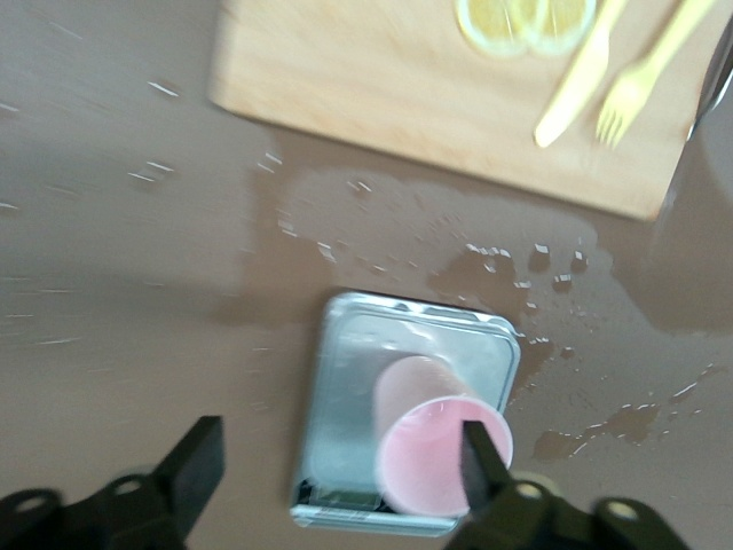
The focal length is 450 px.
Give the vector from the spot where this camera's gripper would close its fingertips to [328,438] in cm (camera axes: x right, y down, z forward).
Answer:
(-2.1, 5.5, 16.5)

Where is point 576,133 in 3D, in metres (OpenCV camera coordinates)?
(0.148, -0.105, 0.316)

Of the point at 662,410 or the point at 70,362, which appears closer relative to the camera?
the point at 70,362

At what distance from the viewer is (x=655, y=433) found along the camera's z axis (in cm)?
40.8

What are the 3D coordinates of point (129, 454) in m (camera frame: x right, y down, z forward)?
(-0.195, 0.141, 0.357)

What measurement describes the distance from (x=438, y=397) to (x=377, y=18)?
0.24 meters

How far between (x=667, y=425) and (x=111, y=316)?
1.595 ft

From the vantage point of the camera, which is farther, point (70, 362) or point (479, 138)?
point (70, 362)

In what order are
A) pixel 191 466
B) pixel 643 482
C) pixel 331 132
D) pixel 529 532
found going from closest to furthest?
pixel 529 532
pixel 191 466
pixel 331 132
pixel 643 482

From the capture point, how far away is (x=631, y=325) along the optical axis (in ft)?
1.24

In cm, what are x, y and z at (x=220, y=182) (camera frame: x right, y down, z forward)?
(-10.5, -6.9, 31.2)

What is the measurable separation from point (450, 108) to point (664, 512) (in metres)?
0.44

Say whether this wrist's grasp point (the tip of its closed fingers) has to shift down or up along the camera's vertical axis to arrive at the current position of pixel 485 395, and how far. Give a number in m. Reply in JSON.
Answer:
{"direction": "down", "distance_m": 0.024}

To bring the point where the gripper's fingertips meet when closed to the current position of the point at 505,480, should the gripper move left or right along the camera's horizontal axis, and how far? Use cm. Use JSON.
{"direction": "right", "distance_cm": 4.6}

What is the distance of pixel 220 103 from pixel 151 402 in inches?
9.15

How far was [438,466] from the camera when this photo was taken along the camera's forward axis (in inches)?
10.79

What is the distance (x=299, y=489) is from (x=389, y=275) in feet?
0.62

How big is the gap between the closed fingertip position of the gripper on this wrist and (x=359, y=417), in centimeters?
16.7

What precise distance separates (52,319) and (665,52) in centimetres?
47.6

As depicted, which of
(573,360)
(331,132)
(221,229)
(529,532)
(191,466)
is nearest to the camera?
(529,532)

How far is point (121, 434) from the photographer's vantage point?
0.35 m

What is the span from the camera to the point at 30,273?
1.030ft

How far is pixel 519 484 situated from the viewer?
112mm

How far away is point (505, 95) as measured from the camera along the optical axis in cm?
30.4

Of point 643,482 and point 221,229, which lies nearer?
point 221,229

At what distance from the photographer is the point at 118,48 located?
0.28m

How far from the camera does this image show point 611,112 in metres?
0.31
